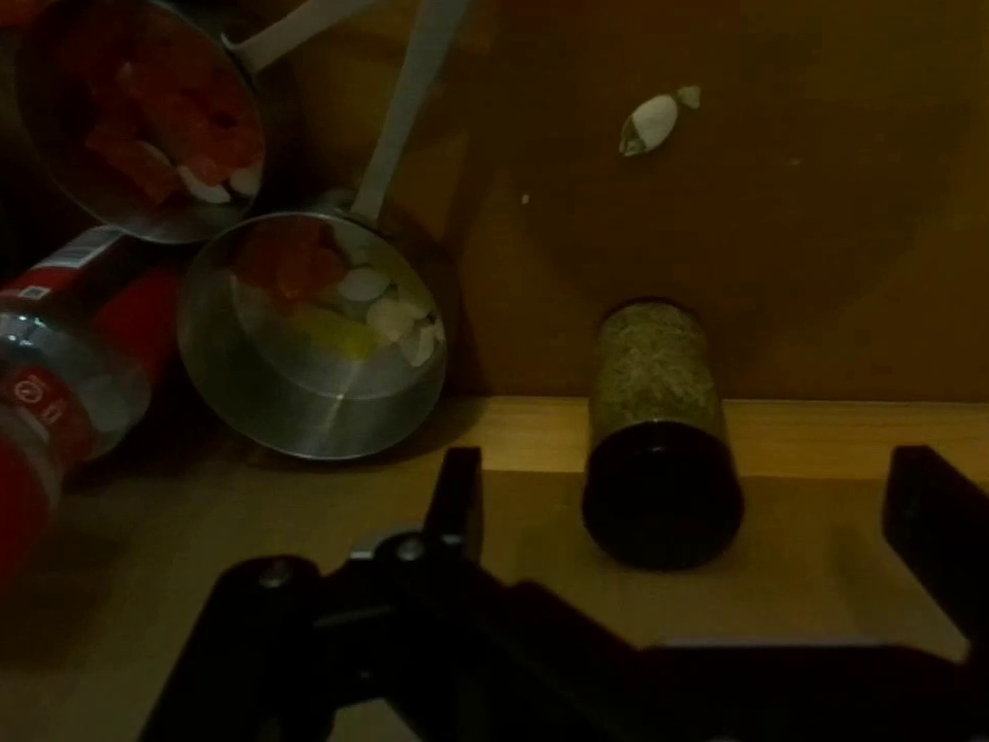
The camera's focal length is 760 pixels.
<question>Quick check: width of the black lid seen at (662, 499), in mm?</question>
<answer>47</answer>
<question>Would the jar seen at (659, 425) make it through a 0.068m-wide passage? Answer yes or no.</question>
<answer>yes</answer>
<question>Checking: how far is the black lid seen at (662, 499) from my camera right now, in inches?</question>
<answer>8.8</answer>
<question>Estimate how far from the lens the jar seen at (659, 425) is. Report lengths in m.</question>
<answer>0.223</answer>
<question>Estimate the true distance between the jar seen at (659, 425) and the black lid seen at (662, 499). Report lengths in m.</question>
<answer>0.022</answer>
